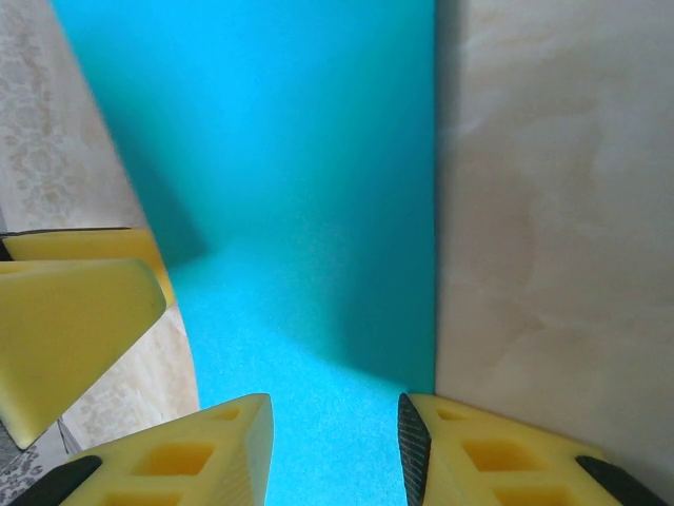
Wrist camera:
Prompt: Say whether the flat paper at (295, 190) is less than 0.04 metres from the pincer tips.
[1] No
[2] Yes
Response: 1

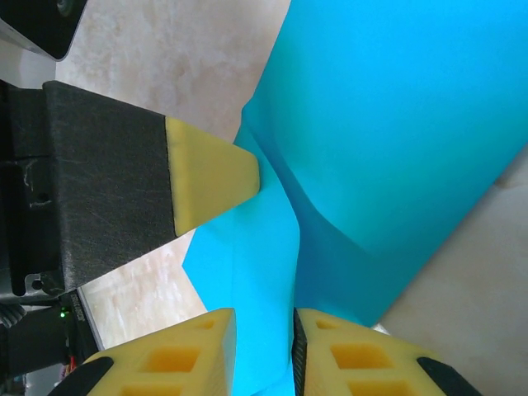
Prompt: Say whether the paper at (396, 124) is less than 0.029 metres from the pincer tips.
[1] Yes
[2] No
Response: 2

